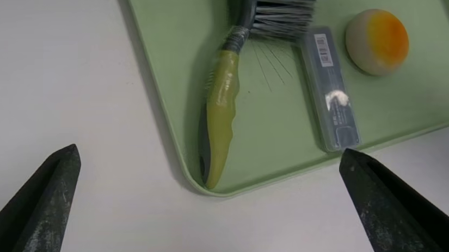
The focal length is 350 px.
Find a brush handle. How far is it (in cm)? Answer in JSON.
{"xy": [224, 83], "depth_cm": 29.2}
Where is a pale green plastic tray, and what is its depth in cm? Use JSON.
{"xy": [418, 100], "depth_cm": 37.9}
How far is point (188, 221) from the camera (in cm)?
29.8
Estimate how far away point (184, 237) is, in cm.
29.4
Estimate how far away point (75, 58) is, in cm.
29.8
